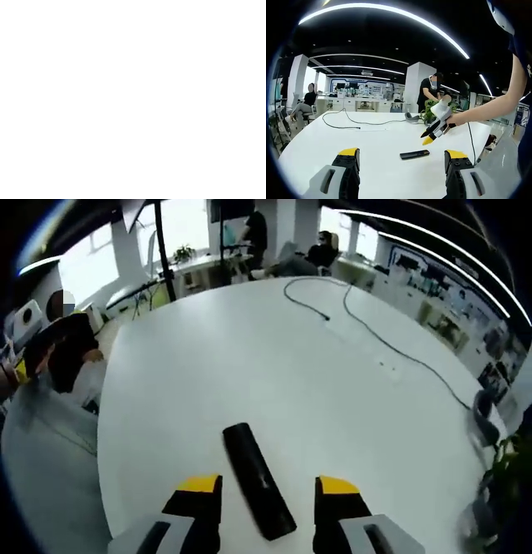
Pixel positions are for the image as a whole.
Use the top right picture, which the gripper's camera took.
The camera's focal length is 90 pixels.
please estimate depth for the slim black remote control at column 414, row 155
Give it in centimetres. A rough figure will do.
Approximately 36 cm.

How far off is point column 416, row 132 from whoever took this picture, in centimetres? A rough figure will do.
Looks like 66 cm.

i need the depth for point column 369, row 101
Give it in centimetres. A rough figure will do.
It's about 283 cm away.

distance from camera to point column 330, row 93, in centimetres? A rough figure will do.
I'd estimate 247 cm.

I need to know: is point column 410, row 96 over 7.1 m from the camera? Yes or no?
no

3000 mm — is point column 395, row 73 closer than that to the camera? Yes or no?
no

